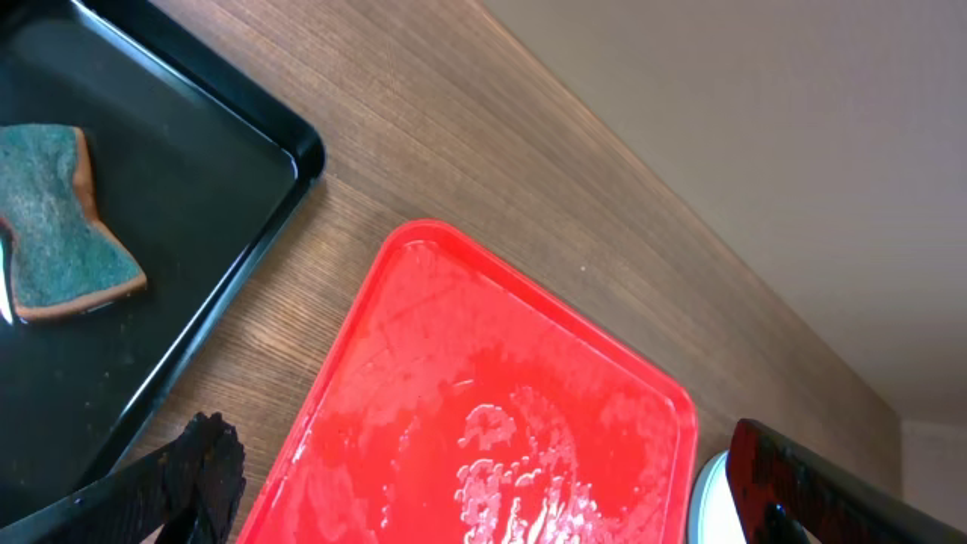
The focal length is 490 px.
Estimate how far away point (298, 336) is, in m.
0.327
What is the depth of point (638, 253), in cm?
54.9
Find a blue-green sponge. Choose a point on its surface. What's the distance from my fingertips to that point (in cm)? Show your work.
Where the fingertips would meet: at (479, 447), depth: about 9.5 cm
Blue-green sponge: at (76, 269), depth: about 24.0 cm
Ahead = object depth - fingertip depth = 24.0 - 9.5 = 14.5 cm
Right of the fingertips: about -20.1 cm
Down from the fingertips: about -3.6 cm
Total distance = sqrt(ahead^2 + right^2 + down^2) = sqrt(14.5^2 + (-20.1)^2 + (-3.6)^2) = 25.0 cm
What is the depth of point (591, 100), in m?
0.530
